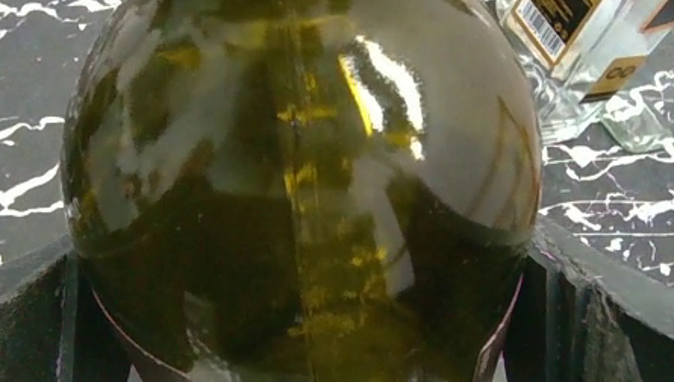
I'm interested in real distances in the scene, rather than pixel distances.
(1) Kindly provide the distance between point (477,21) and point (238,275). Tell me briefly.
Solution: Best guess: 4.6 cm.
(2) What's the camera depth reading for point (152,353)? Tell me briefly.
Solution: Roughly 9.4 cm.
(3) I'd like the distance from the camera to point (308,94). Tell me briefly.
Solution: About 7.3 cm from the camera.
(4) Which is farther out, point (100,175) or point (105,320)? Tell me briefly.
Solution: It's point (105,320).
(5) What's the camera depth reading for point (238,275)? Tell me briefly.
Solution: Its depth is about 7.9 cm.
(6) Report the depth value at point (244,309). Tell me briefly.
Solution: 8.1 cm from the camera.
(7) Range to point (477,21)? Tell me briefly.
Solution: Looks like 8.8 cm.
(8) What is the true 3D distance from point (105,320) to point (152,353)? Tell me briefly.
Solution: Around 2.4 cm, point to point.
